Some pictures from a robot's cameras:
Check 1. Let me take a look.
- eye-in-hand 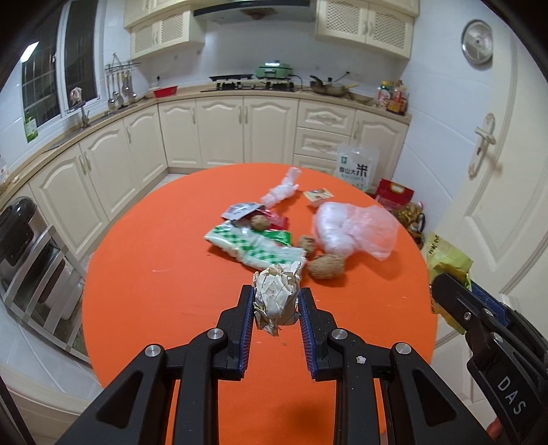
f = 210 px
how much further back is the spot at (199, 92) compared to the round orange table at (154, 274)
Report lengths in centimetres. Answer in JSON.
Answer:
{"answer_cm": 110.9}
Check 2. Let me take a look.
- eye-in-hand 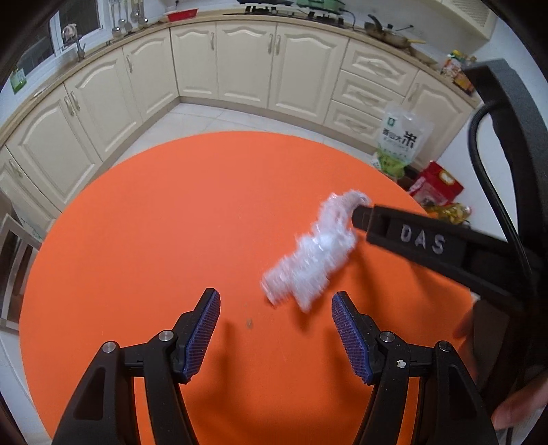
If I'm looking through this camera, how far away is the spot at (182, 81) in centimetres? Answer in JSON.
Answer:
{"answer_cm": 128.8}
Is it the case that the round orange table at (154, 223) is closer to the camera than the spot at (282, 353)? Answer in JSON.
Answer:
{"answer": false}
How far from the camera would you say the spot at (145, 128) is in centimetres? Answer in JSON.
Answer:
{"answer_cm": 129.3}
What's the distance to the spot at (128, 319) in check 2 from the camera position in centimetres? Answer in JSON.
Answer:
{"answer_cm": 16.2}
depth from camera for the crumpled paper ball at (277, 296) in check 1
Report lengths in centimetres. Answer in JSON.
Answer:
{"answer_cm": 11.4}
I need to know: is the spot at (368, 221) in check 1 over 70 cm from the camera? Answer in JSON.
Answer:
{"answer": false}
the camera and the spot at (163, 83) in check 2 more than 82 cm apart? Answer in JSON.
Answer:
{"answer": true}
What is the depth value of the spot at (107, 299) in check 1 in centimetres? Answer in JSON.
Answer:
{"answer_cm": 23.7}
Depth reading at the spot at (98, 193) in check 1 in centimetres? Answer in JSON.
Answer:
{"answer_cm": 114.1}
